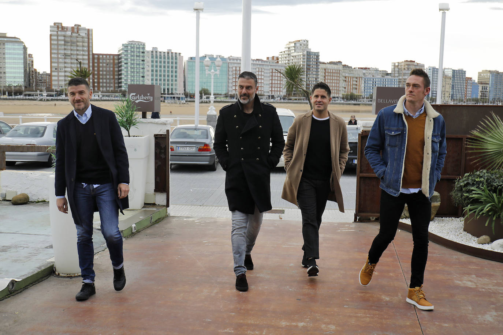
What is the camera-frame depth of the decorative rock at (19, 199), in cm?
778.5
